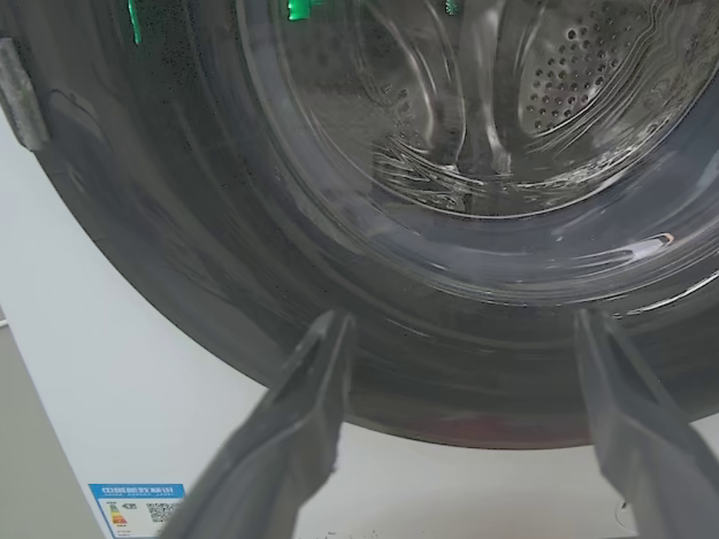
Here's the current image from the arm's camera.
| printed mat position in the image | Printed mat not visible |
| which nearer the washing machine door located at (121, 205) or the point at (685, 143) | The washing machine door located at (121, 205) |
